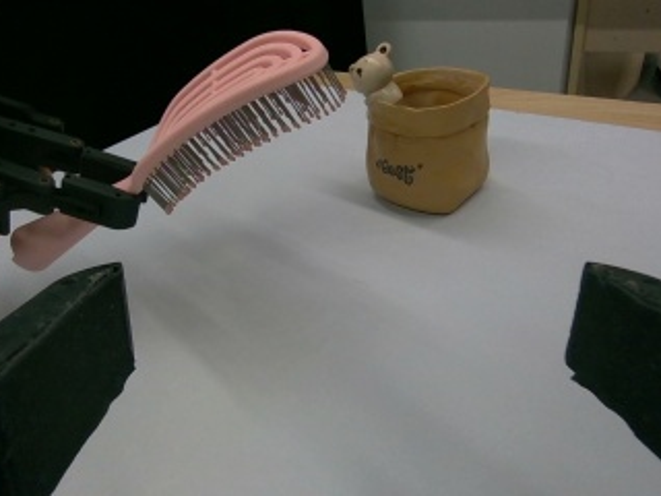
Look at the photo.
### From the camera, how far is the small tan pot @ (428, 139) (inches)? Digits only.
10.8

### the depth at the pink hairbrush @ (224, 98) (inches)? Digits only.
7.7

### Could you work out the distance between the point at (21, 114) and the point at (166, 335) (inches)? Digits only.
6.0

### How distant is the pink hairbrush @ (224, 98) from the small tan pot @ (428, 139) (inches)? Digits only.
5.2

